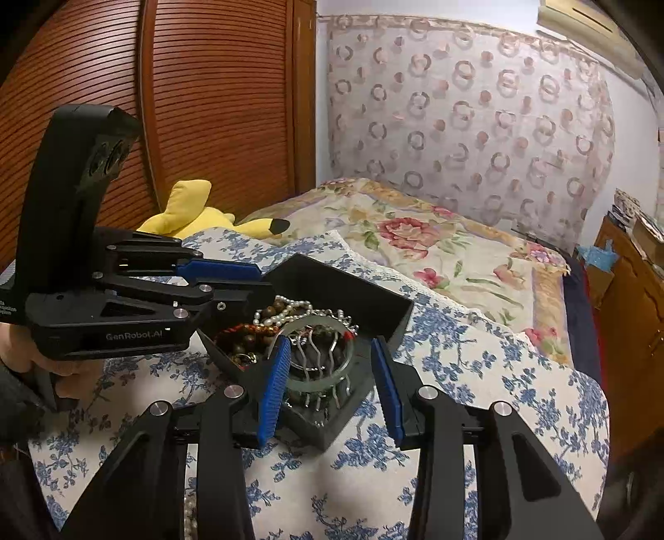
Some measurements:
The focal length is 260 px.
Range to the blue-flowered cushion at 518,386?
Approximately 18.3 centimeters.

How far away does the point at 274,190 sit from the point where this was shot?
Approximately 119.9 centimeters.

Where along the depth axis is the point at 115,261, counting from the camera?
Approximately 11.7 centimeters.

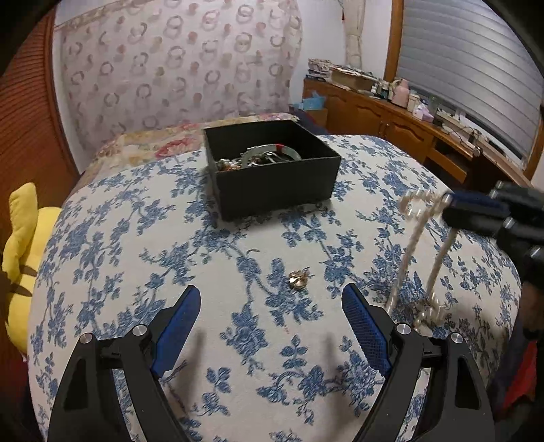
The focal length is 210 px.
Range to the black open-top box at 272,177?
Approximately 18.5 centimeters.

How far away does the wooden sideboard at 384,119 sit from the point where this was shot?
Approximately 118.5 centimeters.

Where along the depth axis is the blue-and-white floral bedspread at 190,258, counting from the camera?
Approximately 17.3 centimeters.

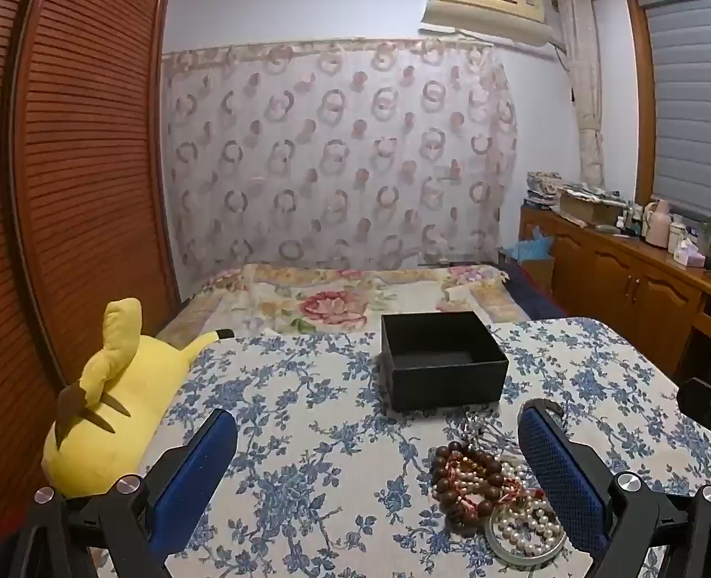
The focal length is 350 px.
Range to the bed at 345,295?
Approximately 138.0 centimeters.

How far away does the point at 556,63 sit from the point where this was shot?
Approximately 185.2 centimeters.

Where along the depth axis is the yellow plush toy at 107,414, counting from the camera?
Approximately 45.0 centimeters.

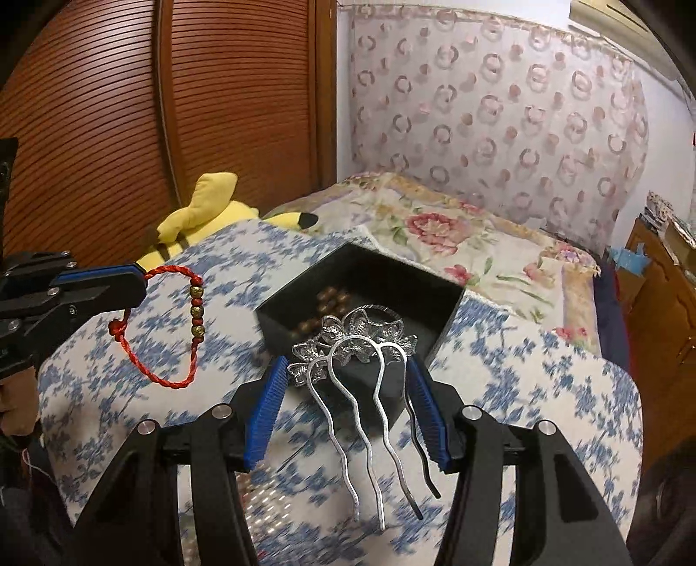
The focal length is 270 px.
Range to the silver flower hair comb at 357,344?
Approximately 12.3 centimeters.

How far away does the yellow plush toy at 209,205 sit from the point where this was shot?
Approximately 56.8 centimeters.

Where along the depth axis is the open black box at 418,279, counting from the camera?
Approximately 24.2 centimeters.

